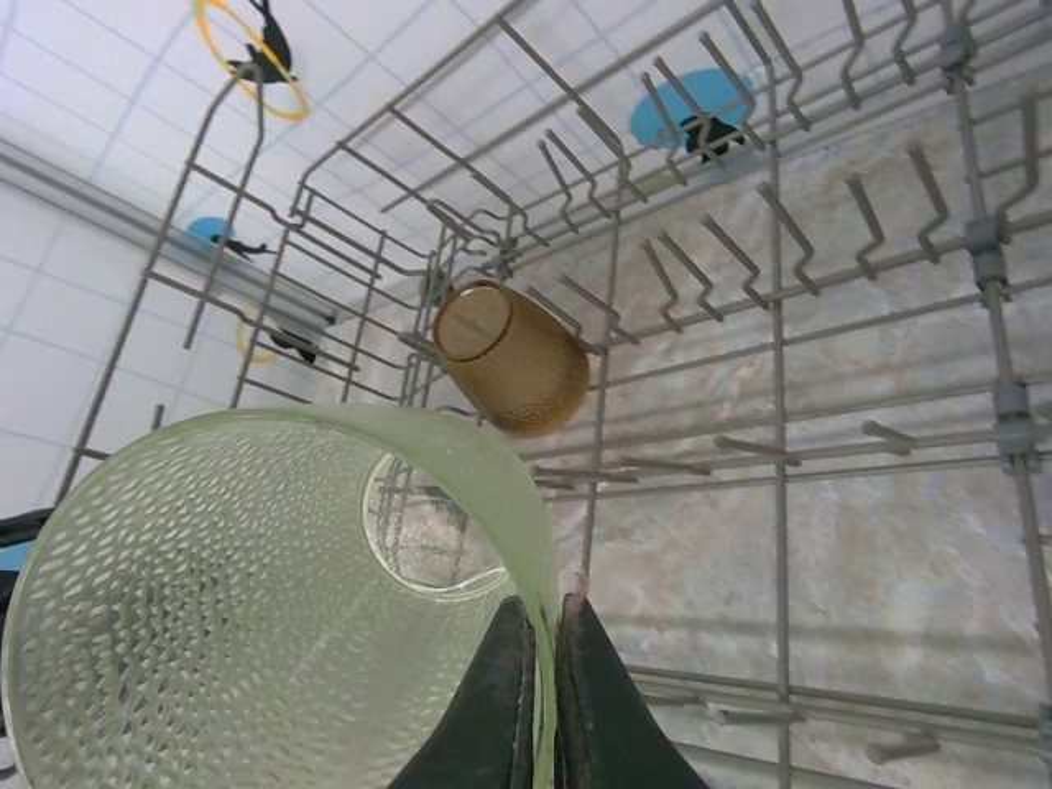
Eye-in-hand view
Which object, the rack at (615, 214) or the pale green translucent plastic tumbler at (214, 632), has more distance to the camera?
the rack

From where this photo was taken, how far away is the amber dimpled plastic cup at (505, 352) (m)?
around 0.330 metres

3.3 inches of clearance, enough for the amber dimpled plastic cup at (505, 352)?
yes

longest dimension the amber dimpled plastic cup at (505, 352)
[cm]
around 9.7 centimetres

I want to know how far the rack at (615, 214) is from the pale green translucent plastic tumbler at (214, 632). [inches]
around 16.6 inches

